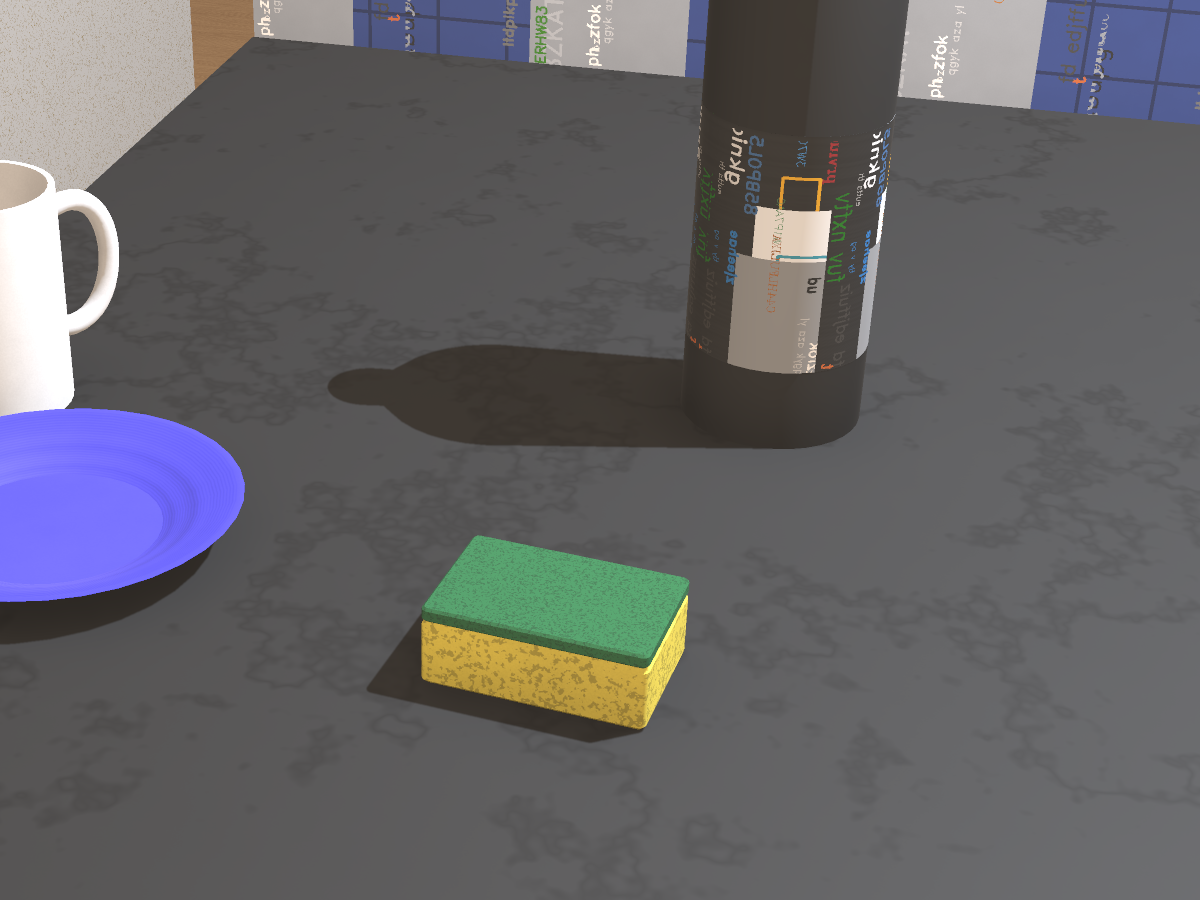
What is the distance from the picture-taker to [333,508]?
2.853 ft

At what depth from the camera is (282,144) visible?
49.83 inches

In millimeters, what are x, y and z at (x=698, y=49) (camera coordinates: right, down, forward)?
(72, -294, 1452)

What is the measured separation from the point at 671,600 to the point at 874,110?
0.253 m

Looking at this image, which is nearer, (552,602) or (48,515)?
(552,602)

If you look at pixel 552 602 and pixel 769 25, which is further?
pixel 769 25

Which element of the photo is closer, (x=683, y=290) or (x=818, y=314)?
(x=818, y=314)

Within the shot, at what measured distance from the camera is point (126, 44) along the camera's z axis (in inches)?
53.42

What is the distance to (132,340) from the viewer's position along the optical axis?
3.305 ft

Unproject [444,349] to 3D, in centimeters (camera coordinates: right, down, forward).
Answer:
(-8.0, -5.2, 101.4)

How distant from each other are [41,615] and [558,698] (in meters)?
0.214

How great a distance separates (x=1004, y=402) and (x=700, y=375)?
162 millimetres

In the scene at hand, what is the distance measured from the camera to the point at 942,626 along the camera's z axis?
808 millimetres

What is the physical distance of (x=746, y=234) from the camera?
88.9 centimetres

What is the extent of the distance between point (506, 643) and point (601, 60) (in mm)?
816

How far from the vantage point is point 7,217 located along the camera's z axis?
0.874 metres

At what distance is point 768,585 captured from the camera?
2.722 ft

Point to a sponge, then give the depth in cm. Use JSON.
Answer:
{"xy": [555, 631], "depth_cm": 73.1}
